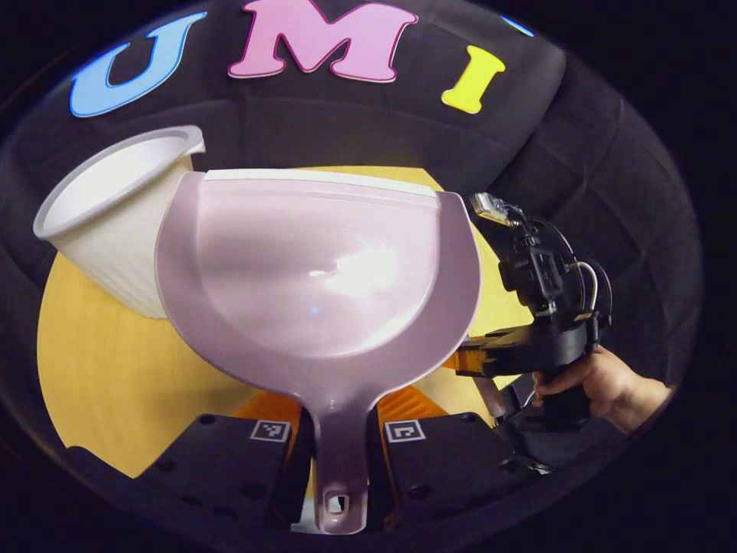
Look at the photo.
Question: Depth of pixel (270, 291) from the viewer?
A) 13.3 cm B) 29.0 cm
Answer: A) 13.3 cm

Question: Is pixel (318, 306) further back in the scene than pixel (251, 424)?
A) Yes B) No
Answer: A) Yes

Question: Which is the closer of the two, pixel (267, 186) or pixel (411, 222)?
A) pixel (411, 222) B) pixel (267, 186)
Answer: B) pixel (267, 186)

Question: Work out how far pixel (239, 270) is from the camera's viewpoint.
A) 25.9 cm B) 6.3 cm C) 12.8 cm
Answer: C) 12.8 cm

